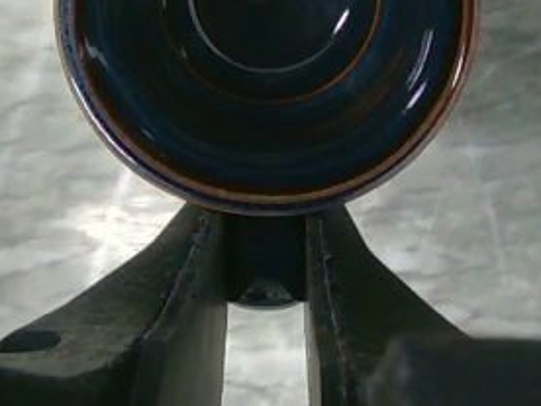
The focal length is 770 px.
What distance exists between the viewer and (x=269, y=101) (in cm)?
13.4

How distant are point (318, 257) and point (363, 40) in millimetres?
45

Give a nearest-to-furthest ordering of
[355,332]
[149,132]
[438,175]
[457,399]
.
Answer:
[457,399] < [355,332] < [149,132] < [438,175]

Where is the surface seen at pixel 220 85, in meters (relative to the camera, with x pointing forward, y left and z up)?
(0.134, 0.009, 0.021)

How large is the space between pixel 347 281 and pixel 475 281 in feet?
0.563

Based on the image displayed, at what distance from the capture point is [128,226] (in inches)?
10.18

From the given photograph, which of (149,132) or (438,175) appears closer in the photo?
(149,132)

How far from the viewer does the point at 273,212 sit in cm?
12.3

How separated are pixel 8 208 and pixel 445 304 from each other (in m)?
0.148

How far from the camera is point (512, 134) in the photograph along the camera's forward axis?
0.792ft

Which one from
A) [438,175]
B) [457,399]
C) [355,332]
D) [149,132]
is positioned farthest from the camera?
[438,175]

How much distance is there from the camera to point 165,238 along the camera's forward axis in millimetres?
114

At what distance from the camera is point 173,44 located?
0.431ft

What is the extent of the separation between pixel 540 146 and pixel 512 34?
3.7cm

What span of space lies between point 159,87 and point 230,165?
17 mm

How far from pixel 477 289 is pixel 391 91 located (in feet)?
0.483

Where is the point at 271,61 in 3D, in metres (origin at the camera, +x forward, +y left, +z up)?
(0.135, 0.000, 0.025)

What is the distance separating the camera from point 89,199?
0.842ft

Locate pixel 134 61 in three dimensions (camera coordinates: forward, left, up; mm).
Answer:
(123, 22, 23)

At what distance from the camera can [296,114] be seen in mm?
133

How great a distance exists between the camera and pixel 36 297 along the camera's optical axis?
0.879 feet
